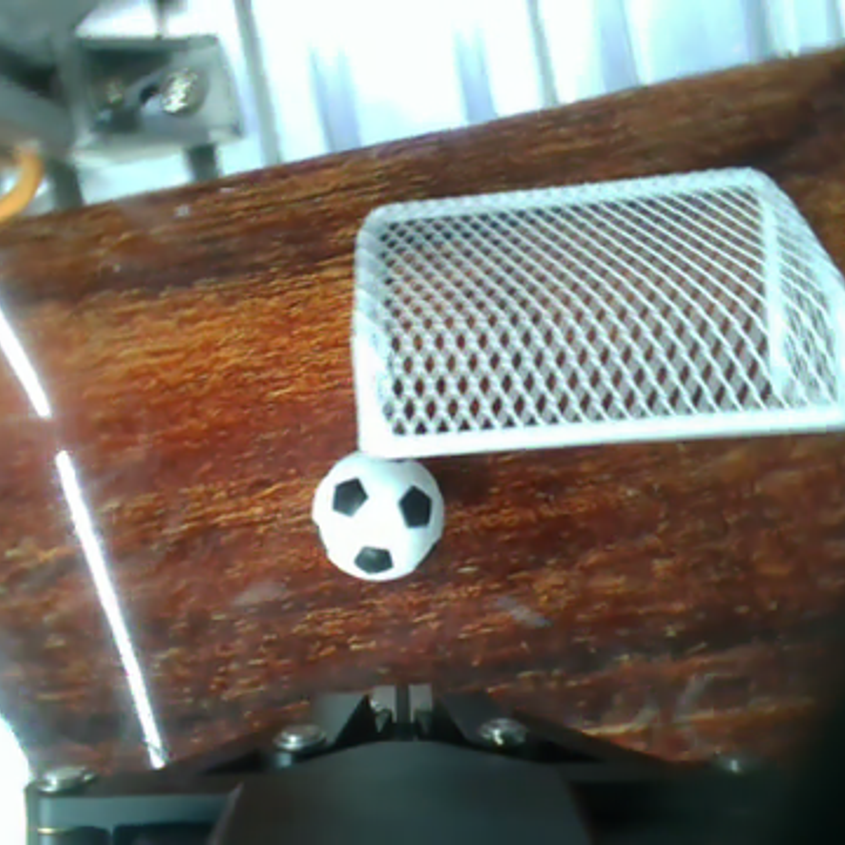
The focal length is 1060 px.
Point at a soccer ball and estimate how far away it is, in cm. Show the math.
Pixel: (379, 503)
Opposite edges: (312, 509), (440, 528)
Size in the image = sqrt((440 - 312)^2 + (528 - 509)^2) = 129 px
True size: about 3.4 cm
Depth = focal length * true size / size in the image = 1060 * 3.4 / 129 = 27.9 cm
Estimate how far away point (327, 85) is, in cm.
29.6
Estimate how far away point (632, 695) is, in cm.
30.9
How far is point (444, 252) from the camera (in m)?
0.292
